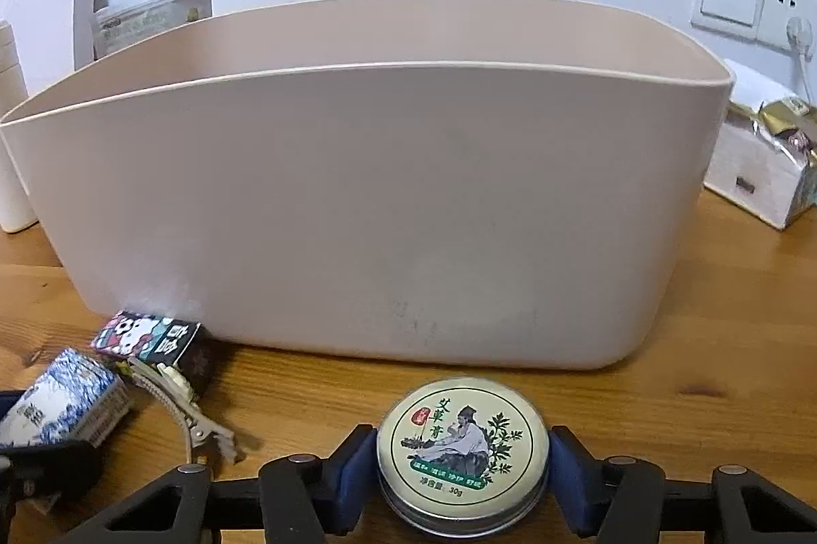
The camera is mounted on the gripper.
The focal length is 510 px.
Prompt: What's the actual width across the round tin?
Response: 4.4 cm.

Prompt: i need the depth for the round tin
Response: 12.7 cm.

